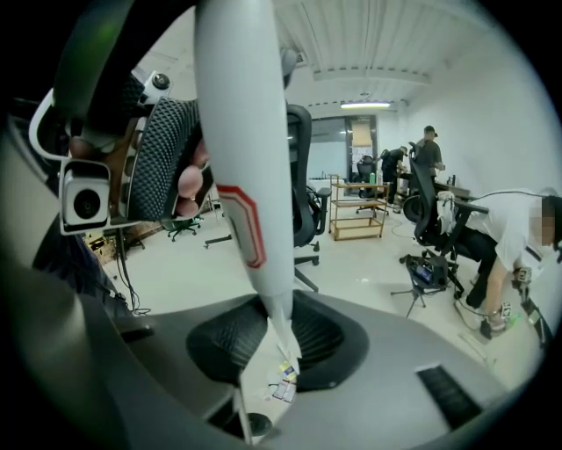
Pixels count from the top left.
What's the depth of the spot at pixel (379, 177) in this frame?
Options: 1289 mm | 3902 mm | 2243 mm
1289 mm
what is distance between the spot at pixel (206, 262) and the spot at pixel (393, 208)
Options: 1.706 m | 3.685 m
3.685 m
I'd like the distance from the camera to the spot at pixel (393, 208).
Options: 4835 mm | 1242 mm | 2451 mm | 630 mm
2451 mm
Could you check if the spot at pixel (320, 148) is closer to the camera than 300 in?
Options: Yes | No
Yes
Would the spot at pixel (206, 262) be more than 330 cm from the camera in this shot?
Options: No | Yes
No
